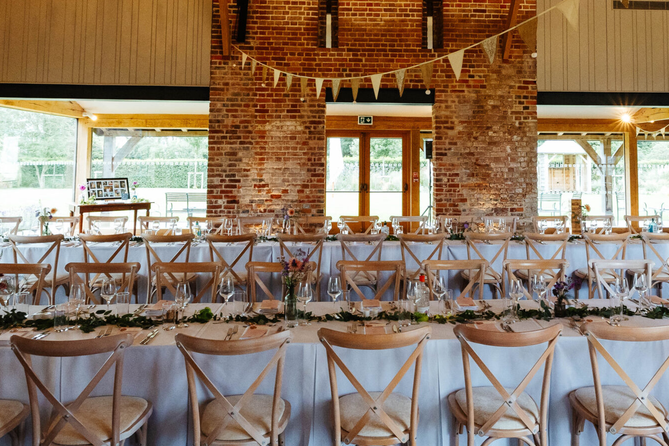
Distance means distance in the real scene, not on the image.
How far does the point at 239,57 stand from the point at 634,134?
8878 mm

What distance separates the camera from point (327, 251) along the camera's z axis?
622cm

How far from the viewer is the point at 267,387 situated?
3234 mm

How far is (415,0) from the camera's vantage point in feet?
27.5

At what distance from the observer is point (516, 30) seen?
837 centimetres

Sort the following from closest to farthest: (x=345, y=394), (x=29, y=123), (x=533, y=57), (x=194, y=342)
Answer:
1. (x=194, y=342)
2. (x=345, y=394)
3. (x=533, y=57)
4. (x=29, y=123)

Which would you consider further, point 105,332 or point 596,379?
point 105,332

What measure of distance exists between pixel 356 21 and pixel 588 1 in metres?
3.73

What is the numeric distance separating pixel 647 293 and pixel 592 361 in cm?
160

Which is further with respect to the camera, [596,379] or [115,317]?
[115,317]

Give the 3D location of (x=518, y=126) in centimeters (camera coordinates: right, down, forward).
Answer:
(291, -154, 853)

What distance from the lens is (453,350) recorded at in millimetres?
3138

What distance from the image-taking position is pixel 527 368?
3179 millimetres

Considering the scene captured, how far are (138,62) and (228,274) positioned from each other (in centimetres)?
537

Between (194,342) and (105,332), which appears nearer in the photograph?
(194,342)

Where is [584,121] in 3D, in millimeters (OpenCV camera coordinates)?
(5524, -2246, 11768)

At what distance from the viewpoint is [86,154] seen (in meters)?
12.4

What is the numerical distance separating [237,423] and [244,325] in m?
0.75

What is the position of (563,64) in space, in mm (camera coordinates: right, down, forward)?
(3653, -2530, 8430)

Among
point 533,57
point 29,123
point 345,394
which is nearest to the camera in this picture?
point 345,394

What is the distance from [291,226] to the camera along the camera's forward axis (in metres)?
8.09

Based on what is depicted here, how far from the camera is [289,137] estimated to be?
8.72 metres

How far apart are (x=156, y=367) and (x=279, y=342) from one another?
864mm
